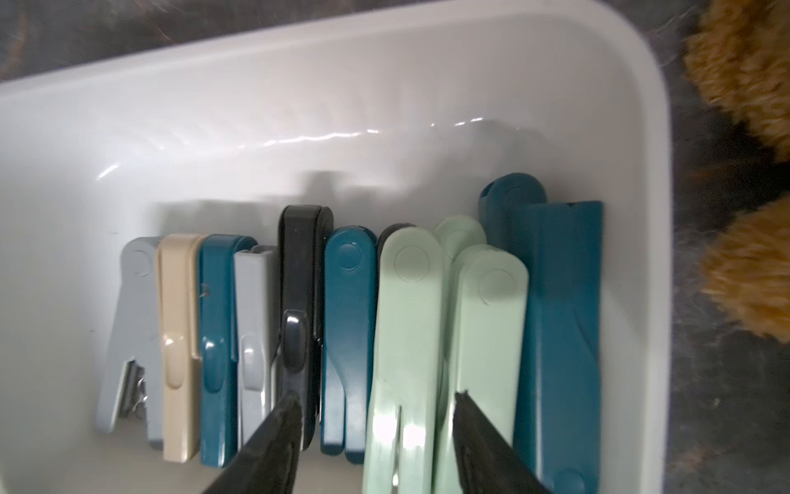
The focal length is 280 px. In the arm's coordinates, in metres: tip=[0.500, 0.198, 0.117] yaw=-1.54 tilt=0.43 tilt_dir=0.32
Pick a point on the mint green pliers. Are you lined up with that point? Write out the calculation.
Mint green pliers: at (405, 320)
Where the gripper would land: (393, 351)
Offset right in the image ≈ 0.005 m
Offset up in the image ≈ 0.015 m
Image right, in the arm's axes = (cos(yaw), sin(yaw)) = (cos(-1.54), sin(-1.54)) = (0.031, -1.000)
Image up, in the arm's axes = (-sin(yaw), cos(yaw)) = (1.000, 0.031)
Move = offset right × image right + offset up × image up = 0.005 × (0.031, -1.000) + 0.015 × (1.000, 0.031) = (0.015, -0.005) m
Goal = tip + move = (0.500, 0.198) + (0.015, -0.005) = (0.515, 0.193) m
Length of the move = √(0.015² + (-0.005)²) = 0.016 m
Lined up (within 0.02 m)? 0.016 < 0.02, so yes
